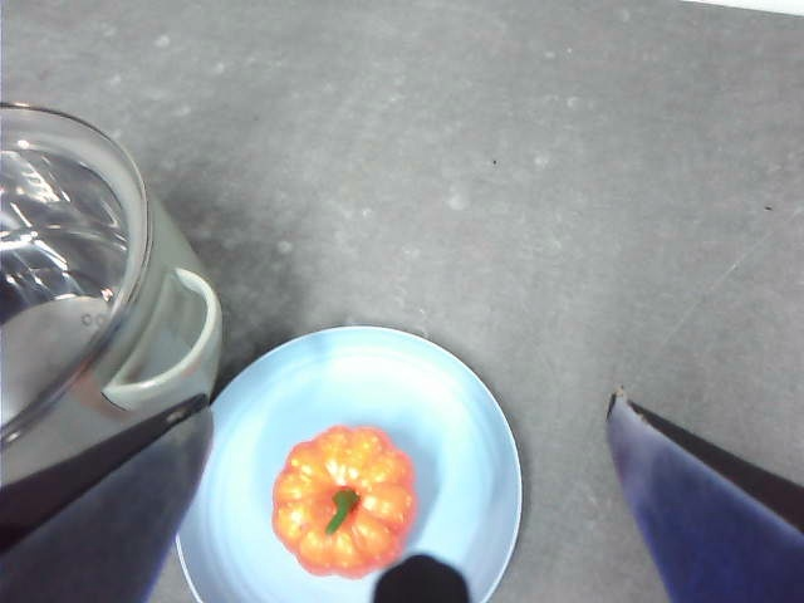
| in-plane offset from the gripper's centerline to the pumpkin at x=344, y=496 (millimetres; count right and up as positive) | -34, -127 |
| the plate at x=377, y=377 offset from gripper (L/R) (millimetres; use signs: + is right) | -23 |
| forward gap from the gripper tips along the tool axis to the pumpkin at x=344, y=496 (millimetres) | 119 |
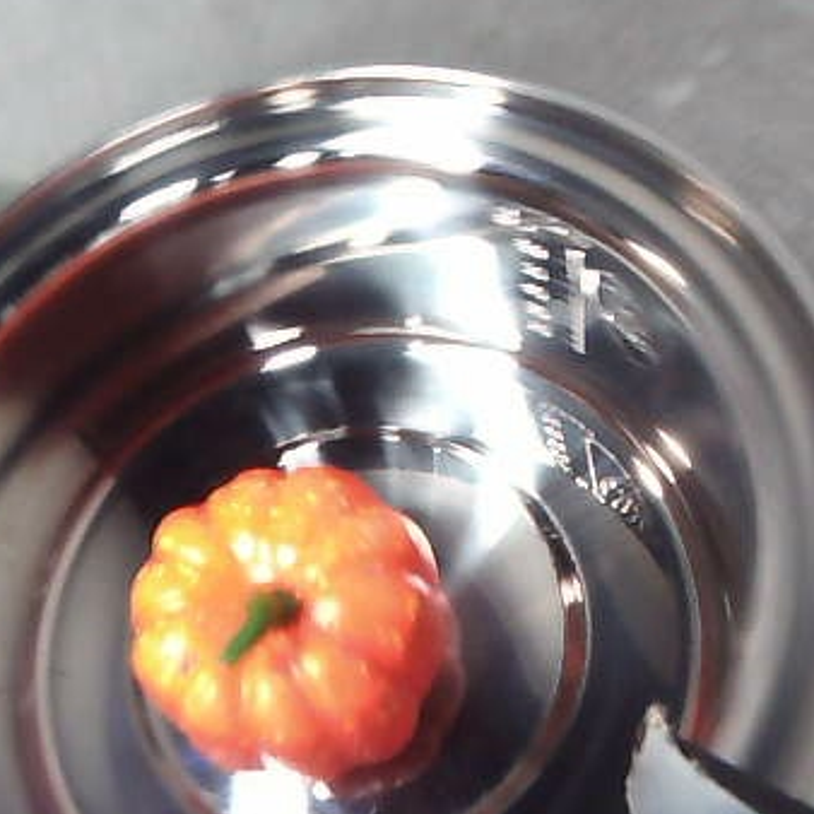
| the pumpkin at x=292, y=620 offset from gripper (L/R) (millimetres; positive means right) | 8 |
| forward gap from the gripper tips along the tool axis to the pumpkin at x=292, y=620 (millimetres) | 113 |
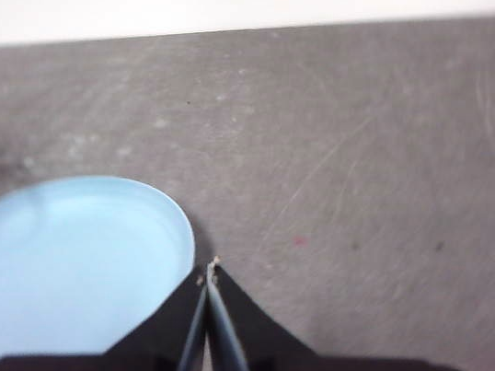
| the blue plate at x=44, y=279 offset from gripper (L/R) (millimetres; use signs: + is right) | -116 |
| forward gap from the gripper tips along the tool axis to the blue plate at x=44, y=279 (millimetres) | 140 |
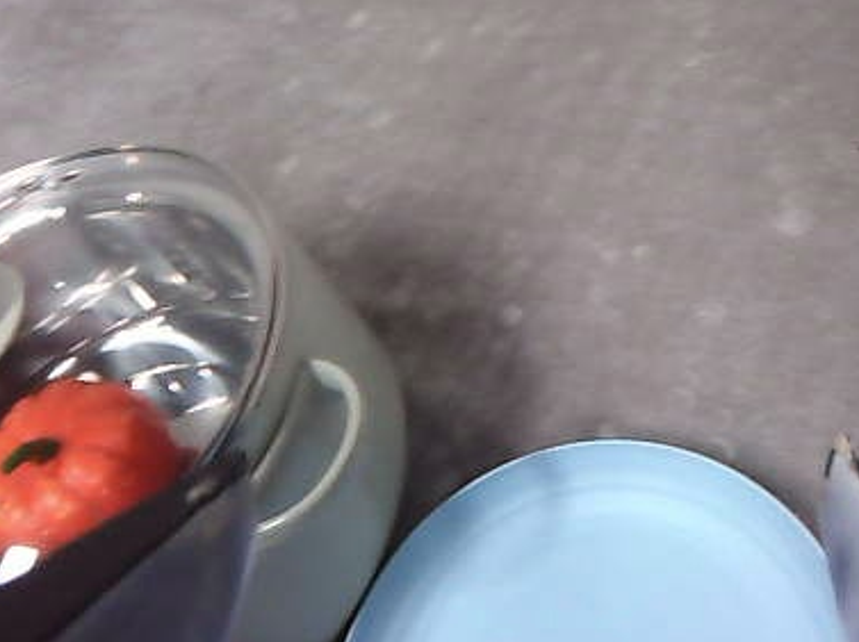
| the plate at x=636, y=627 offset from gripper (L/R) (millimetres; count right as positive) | 38 |
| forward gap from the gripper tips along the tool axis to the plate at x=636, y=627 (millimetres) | 209 |
